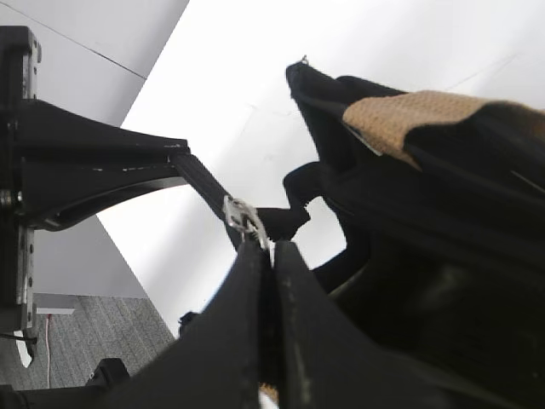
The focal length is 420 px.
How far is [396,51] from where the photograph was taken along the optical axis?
343mm

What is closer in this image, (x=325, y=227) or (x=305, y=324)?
(x=305, y=324)

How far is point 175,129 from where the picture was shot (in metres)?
0.531

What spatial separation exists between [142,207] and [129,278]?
608 millimetres

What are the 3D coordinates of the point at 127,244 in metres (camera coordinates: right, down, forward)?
(-0.195, 0.074, 0.556)

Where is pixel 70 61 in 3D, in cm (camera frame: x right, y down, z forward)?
(-32.8, -20.4, 67.7)

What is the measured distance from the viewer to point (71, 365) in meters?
1.755

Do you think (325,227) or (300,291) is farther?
(325,227)

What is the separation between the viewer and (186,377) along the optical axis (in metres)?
0.061

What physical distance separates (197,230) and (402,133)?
387 mm

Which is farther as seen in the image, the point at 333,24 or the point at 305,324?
the point at 333,24

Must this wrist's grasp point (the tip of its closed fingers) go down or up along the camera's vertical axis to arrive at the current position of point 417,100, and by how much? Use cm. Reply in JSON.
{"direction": "up", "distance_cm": 4.9}

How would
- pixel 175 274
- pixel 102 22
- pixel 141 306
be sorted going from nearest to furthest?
pixel 175 274, pixel 102 22, pixel 141 306

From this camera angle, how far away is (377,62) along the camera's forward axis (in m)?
0.353

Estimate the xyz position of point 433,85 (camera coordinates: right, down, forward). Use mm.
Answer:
(119, -78, 317)

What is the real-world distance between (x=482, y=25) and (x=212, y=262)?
1.049ft

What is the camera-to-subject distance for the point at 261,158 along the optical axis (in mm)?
421

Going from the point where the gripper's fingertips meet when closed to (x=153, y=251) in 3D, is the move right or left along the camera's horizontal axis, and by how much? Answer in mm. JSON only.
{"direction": "left", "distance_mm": 147}

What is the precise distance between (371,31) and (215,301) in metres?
0.332

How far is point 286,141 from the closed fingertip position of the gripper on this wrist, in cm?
29.1

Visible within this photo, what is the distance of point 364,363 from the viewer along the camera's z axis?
66 millimetres

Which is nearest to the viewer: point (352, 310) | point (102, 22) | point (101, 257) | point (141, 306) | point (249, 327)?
point (249, 327)

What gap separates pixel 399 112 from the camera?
105mm

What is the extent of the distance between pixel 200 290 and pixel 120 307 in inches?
51.44

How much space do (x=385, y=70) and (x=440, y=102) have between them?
252 millimetres

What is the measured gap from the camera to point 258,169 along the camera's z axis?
0.421 m

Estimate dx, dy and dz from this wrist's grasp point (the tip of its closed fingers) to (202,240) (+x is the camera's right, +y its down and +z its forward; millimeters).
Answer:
(-78, 31, 336)
